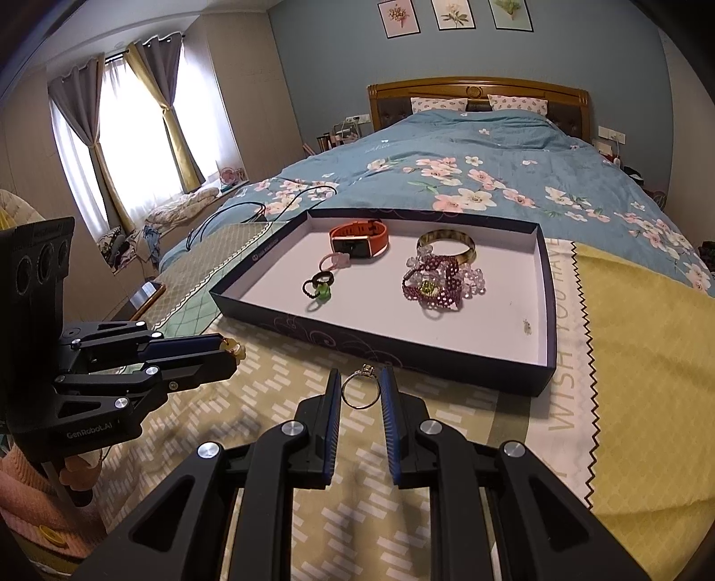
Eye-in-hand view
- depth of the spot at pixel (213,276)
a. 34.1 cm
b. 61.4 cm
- a
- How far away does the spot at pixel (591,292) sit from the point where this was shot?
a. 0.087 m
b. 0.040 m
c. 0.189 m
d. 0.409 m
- c
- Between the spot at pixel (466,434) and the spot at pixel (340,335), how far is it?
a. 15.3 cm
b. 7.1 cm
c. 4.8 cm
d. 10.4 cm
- d
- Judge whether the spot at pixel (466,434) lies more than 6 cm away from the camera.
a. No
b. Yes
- b
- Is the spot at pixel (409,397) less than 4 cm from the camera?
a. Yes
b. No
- b
